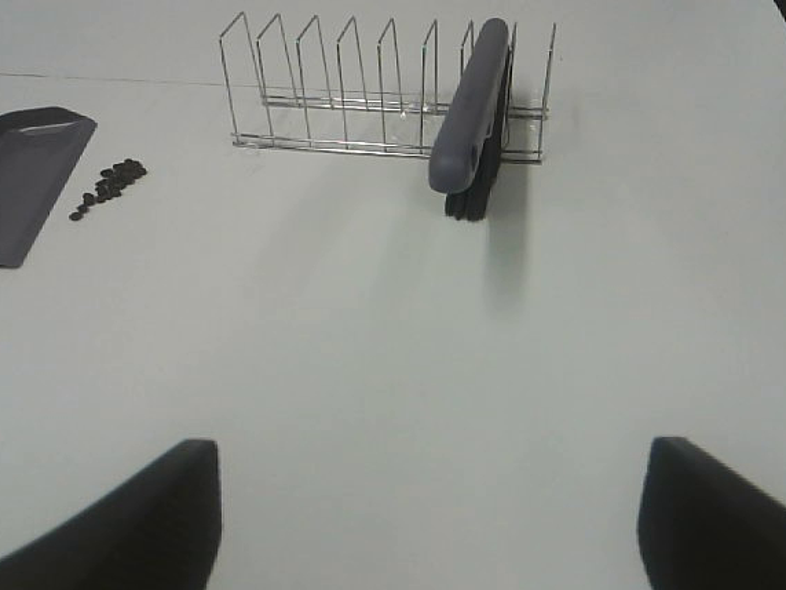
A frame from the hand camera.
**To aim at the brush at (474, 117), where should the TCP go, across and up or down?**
3.5cm to the right, 2.7cm up

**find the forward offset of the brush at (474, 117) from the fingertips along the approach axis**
36.0cm

